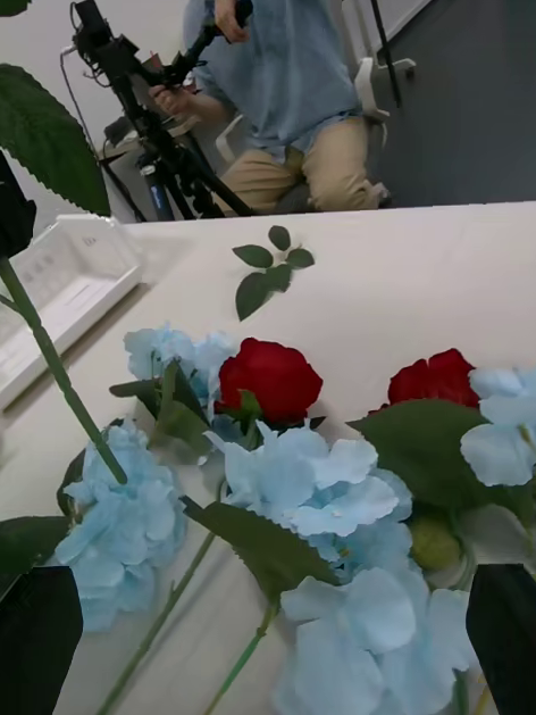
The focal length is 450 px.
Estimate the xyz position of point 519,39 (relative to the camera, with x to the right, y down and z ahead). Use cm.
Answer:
(150.4, -190.3, 265.8)

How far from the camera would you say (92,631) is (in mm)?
340

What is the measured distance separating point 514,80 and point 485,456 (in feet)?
9.287

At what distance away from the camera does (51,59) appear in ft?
6.380

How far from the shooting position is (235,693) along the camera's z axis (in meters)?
0.269

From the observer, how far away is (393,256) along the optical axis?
501 mm

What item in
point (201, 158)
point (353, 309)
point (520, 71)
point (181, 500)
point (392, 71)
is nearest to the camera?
point (181, 500)

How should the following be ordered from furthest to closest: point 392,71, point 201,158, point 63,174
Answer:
point 392,71, point 201,158, point 63,174

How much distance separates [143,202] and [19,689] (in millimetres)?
2694

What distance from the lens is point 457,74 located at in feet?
8.954

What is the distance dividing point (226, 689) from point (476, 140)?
2407 mm

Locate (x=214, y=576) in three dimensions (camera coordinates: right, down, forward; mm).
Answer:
(-40, 162, 329)

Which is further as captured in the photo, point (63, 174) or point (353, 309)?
point (353, 309)

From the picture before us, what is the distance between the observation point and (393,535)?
0.805ft

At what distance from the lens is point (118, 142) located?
2.269m

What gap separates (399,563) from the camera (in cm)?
23.3

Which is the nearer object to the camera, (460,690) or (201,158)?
(460,690)

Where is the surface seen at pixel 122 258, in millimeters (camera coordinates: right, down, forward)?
(-253, -172, 771)

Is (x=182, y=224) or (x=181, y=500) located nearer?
(x=181, y=500)

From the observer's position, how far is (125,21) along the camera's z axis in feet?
6.579

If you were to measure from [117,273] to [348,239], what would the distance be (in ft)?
1.483

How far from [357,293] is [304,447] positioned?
26.7 cm

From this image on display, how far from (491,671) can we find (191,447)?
35.5 cm
